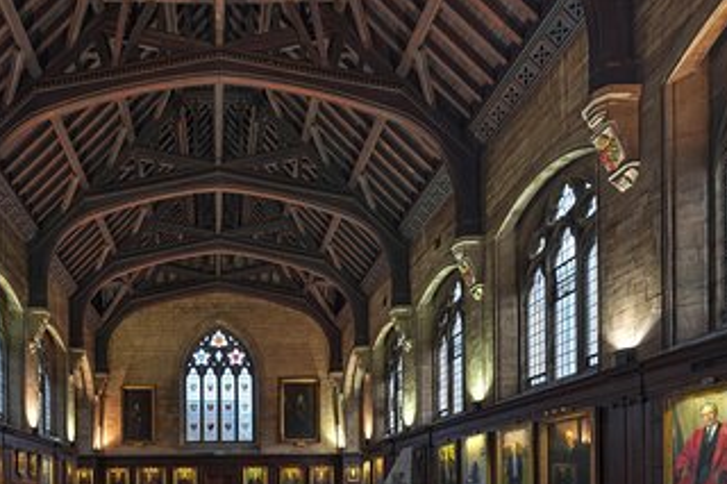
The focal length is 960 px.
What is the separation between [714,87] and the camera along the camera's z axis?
40.1ft

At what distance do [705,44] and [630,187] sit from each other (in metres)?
2.08

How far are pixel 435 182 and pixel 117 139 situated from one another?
8656mm

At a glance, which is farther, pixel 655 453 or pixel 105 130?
pixel 105 130

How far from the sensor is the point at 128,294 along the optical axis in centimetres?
3684

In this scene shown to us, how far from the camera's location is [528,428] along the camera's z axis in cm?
1680

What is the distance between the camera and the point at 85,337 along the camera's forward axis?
3279 centimetres

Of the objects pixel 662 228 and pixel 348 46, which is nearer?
pixel 662 228

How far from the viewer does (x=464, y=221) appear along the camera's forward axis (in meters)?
20.1

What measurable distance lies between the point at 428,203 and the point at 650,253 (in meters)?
11.7

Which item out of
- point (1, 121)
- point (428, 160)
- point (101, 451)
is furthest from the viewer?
point (101, 451)

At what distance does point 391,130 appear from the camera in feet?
76.1

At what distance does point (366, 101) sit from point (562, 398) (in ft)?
24.4

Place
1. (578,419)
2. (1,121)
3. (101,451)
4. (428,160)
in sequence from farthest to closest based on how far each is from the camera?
(101,451), (428,160), (1,121), (578,419)

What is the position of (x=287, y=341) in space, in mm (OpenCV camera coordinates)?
(-3105, 4067, 38995)

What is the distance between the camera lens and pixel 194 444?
37.5m

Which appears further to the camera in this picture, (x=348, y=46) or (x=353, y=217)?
(x=353, y=217)

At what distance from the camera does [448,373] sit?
78.0 feet

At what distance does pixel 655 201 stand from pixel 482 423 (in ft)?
26.7

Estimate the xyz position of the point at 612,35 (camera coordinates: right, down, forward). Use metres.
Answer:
(3.19, -2.68, 13.37)

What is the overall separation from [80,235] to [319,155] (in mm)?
8416

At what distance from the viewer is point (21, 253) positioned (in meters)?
24.7

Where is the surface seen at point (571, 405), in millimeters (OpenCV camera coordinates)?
(3074, 2469, 14917)
